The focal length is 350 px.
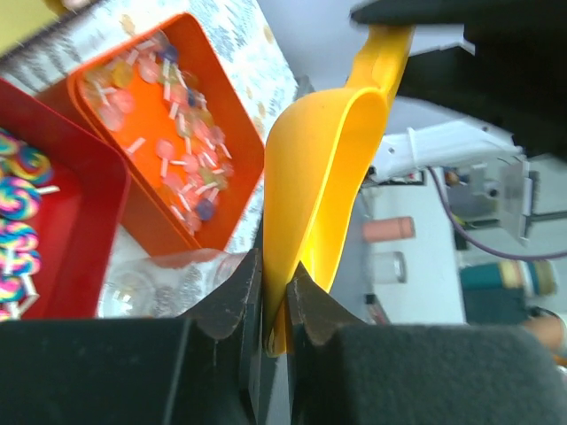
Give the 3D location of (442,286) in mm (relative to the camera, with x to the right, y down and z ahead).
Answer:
(1091, 464, 2266)

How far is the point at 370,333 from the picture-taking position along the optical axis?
0.03m

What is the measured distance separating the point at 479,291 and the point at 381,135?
249.5 cm

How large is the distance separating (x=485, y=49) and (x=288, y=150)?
0.14 m

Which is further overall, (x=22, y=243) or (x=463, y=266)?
(x=463, y=266)

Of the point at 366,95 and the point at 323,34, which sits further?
the point at 323,34

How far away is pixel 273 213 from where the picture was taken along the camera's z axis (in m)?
0.13

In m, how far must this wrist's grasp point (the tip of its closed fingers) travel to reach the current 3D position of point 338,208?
0.05

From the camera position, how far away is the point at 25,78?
248mm

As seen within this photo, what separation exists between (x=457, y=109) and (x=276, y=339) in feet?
0.52

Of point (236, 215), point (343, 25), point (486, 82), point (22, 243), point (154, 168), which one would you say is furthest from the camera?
point (343, 25)

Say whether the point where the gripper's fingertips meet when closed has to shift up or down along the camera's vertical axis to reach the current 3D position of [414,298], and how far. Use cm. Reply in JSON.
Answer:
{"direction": "down", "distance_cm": 52.5}

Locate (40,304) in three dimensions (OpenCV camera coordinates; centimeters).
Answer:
(-15.8, 5.9, 23.0)

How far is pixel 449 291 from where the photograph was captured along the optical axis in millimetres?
2246

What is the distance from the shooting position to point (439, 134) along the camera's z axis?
482mm

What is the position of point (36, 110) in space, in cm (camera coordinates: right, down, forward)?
(-14.0, -6.2, 20.1)

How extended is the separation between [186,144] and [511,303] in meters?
2.44

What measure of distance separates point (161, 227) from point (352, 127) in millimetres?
181

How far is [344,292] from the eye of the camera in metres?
0.77

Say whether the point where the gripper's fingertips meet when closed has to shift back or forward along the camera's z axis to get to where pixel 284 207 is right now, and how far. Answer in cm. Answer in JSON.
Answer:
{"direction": "back", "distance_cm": 2.1}

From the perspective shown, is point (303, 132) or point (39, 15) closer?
point (303, 132)

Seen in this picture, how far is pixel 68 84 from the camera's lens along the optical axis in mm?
220

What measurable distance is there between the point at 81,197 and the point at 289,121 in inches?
7.75

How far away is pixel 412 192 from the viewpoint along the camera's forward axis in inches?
94.96

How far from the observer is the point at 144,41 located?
1.103ft

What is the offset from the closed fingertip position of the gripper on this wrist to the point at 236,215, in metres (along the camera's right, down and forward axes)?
(-0.041, -0.018, 0.215)

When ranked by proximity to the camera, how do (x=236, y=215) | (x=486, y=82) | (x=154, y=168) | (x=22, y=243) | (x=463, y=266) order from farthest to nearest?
(x=463, y=266) → (x=236, y=215) → (x=154, y=168) → (x=22, y=243) → (x=486, y=82)
